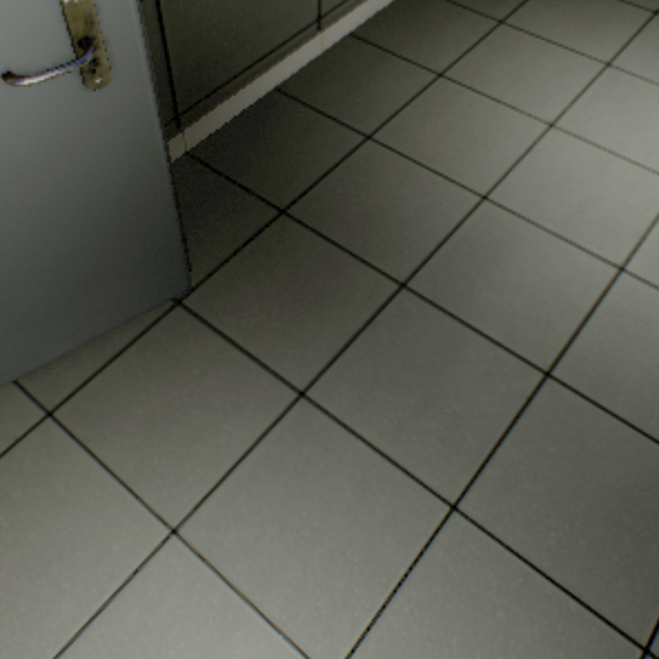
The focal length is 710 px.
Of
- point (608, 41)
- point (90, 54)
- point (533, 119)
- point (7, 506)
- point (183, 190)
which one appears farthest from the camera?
point (608, 41)

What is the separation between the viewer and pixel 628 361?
7.05ft

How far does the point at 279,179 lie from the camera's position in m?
2.52

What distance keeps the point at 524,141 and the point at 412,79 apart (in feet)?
1.77

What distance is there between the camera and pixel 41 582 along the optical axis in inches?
68.7

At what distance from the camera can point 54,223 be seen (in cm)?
167

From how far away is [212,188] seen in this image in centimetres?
249

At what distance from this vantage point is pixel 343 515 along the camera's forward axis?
6.13 feet

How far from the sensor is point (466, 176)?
2555mm

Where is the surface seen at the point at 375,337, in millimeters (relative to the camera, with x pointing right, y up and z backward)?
(130, -11, -2164)

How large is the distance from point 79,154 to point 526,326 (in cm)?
138

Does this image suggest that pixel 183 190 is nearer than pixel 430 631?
No

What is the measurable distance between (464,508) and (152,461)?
2.68ft

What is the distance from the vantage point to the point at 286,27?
268cm

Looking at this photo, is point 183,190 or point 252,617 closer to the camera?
point 252,617

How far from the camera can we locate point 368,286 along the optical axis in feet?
7.44

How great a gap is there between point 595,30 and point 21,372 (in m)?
2.73

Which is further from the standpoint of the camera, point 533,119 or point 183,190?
point 533,119

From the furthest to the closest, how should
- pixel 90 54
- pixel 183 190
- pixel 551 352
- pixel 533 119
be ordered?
1. pixel 533 119
2. pixel 183 190
3. pixel 551 352
4. pixel 90 54

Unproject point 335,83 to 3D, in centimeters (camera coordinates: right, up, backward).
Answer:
(2, 102, -283)

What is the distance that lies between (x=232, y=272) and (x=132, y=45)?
0.94m

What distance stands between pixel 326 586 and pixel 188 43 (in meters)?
1.72

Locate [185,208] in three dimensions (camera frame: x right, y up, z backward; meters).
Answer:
(-0.51, 0.43, -2.43)
